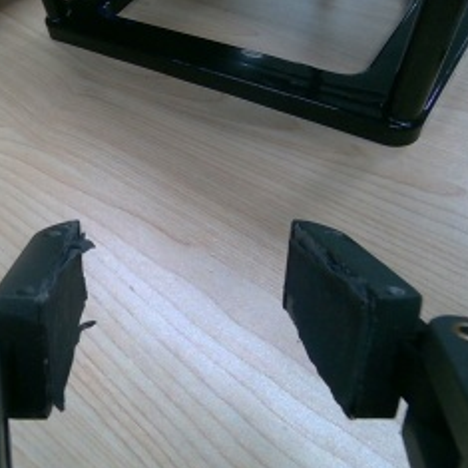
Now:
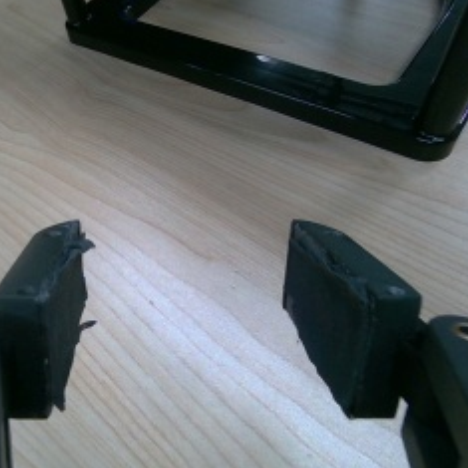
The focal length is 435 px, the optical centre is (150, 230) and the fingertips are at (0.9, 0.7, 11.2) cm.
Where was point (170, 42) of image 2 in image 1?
[149, 37]
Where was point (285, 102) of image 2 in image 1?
[262, 93]
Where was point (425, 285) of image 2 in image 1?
[393, 264]
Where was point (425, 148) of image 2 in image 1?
[394, 134]
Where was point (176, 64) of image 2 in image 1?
[156, 58]
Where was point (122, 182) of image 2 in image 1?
[102, 172]
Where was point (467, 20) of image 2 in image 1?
[425, 10]
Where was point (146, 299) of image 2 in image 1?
[126, 285]
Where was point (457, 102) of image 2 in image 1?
[421, 89]
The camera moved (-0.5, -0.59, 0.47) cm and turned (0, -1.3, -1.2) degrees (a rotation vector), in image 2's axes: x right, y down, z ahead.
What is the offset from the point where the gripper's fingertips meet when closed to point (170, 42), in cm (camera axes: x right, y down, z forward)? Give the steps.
Same point in image 1: (149, 37)
Lens distortion: small
Without the rotation = (149, 37) rotated by (0, 1.3, 1.2) degrees = (163, 37)
Disparity in x = 163 − 170 = -7 px, too small to triangulate
Depth by eye ≈ 28.7 cm
Right of the camera = (x − centre x) × depth / focal length = (170 − 150) × 28.7 / 435 = 1.3 cm
Down from the camera = (y − centre y) × depth / focal length = (42 − 230) × 28.7 / 435 = -12.4 cm
Offset = (right, down, depth) − fingertips = (1.3, -12.4, 28.7) − (0.9, 0.7, 11.2) = (0.4, -13.1, 17.5) cm
Would the fingertips close on that exact spot? no
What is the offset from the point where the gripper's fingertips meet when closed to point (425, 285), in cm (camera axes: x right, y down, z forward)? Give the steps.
Same point in image 1: (393, 264)
Lens distortion: small
Without the rotation = (393, 264) rotated by (0, 1.3, 1.2) degrees = (405, 270)
Disparity in x = 405 − 425 = -20 px
Pixels from centre = 405 − 150 = 255 px
Depth = (focal length × move right − pixels from centre × move ahead) / disparity = (435 × (-0.5) − 255 × 0.47) / (-20) = (-217.5 − 119.85) / (-20) = -337.35 / (-20) = 16.9 cm
Right of the camera = (x − centre x) × depth / focal length = (425 − 150) × 16.9 / 435 = 10.7 cm
Down from the camera = (y − centre y) × depth / focal length = (285 − 230) × 16.9 / 435 = 2.1 cm
Offset = (right, down, depth) − fingertips = (10.7, 2.1, 16.9) − (0.9, 0.7, 11.2) = (9.8, 1.4, 5.7) cm
Would the fingertips close on that exact spot? no
